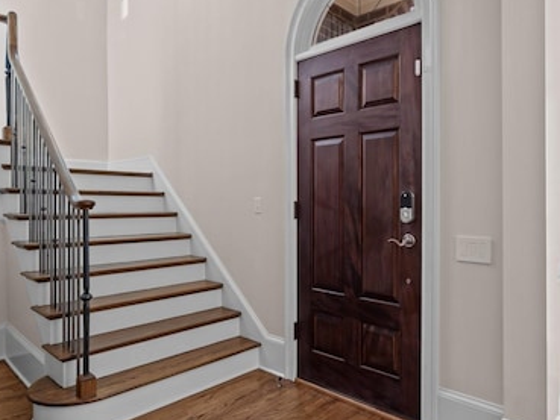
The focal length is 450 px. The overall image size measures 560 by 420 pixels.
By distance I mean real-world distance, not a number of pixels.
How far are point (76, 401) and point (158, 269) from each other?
1.19 m

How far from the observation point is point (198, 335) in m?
3.08

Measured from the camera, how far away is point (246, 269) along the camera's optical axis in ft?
10.9

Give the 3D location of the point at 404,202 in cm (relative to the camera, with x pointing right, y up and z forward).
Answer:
(66, 4, 233)

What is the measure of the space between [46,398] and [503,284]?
232cm

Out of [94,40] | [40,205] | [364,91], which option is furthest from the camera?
[94,40]

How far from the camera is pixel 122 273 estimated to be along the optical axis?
3.20m

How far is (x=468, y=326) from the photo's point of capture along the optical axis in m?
2.09

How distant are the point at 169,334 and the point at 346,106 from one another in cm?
179

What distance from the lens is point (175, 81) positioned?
4.08 metres

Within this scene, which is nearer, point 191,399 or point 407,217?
point 407,217

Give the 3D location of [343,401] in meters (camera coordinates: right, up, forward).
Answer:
(0.38, -1.13, 2.62)

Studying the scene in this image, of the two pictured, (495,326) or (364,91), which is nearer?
(495,326)

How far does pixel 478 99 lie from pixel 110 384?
2424mm

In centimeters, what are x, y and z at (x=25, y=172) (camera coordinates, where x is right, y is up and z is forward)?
(-180, 27, 339)

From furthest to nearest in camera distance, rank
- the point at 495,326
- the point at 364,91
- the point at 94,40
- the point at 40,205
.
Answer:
the point at 94,40, the point at 40,205, the point at 364,91, the point at 495,326

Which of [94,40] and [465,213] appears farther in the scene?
[94,40]

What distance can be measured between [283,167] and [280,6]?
1075mm

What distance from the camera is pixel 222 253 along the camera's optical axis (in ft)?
11.6

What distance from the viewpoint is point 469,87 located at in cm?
208

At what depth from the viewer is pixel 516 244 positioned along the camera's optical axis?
1.84 meters

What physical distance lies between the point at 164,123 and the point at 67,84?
1.46 metres

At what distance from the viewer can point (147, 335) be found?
9.23 ft
